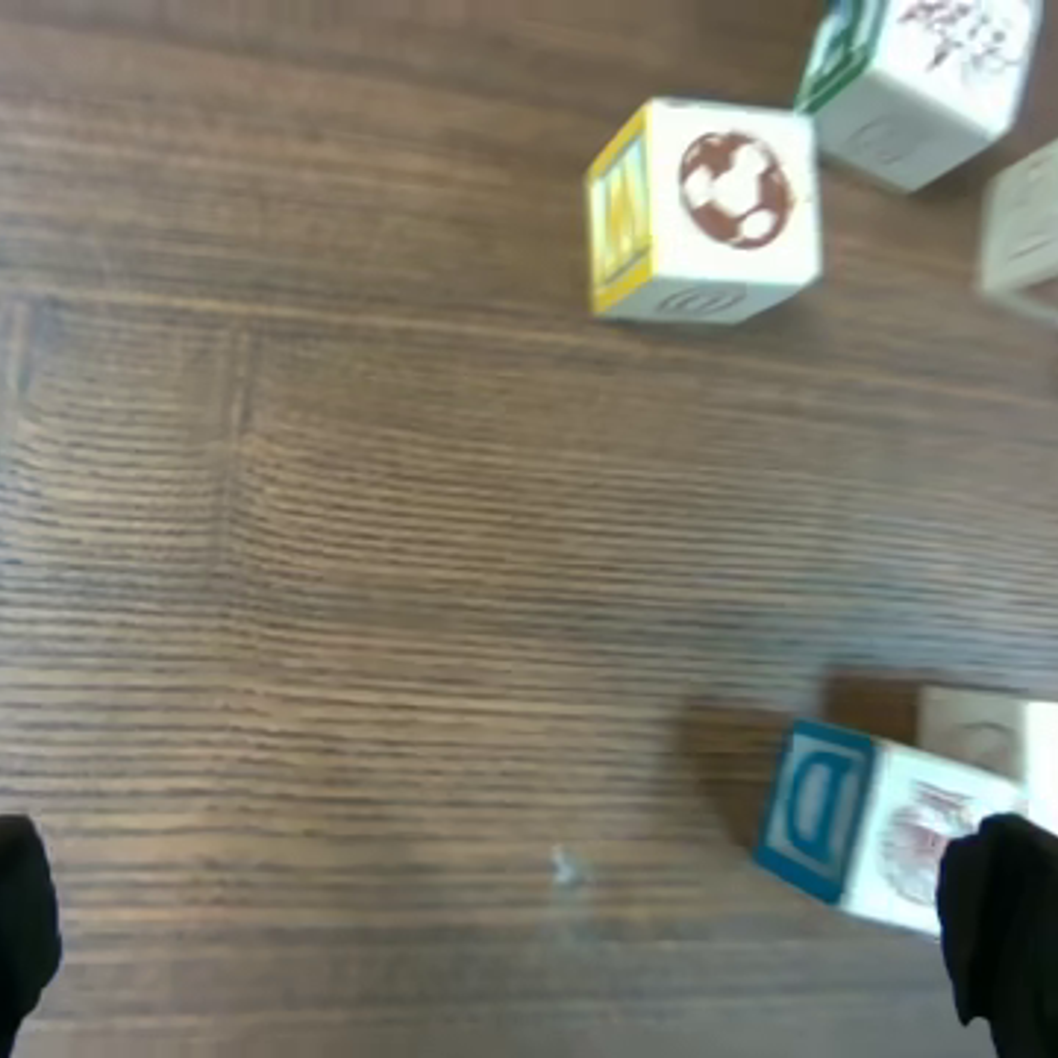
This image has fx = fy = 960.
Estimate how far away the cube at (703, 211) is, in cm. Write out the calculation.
Actual size ~ 4.1 cm
Opposite edges: (589, 211), (818, 211)
Size in the image = 818 - 589 = 229 px
Depth = focal length * actual size / size in the image = 960 * 4.1 / 229 = 17.2 cm
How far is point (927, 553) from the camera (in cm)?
20.0
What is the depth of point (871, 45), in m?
0.170
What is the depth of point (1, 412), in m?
0.156
